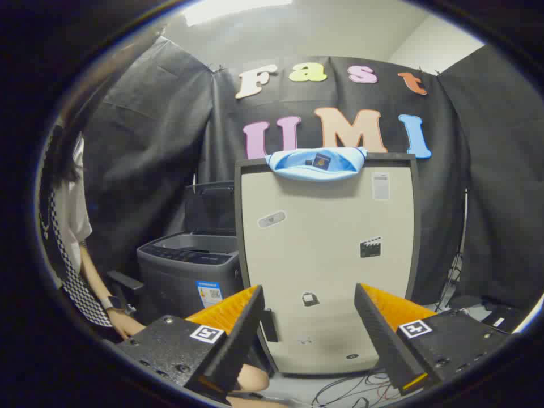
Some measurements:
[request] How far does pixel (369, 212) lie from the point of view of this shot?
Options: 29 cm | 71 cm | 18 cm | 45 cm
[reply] 29 cm
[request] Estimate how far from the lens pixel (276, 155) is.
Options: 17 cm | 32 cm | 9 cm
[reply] 32 cm
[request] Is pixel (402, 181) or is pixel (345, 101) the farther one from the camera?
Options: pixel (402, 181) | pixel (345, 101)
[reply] pixel (345, 101)
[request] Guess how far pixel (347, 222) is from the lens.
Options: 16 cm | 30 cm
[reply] 30 cm
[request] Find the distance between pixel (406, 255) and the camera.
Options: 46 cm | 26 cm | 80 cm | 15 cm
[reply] 26 cm
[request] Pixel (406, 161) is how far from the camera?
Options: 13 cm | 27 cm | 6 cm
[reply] 27 cm
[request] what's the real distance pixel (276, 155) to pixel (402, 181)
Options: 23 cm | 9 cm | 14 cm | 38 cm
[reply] 23 cm
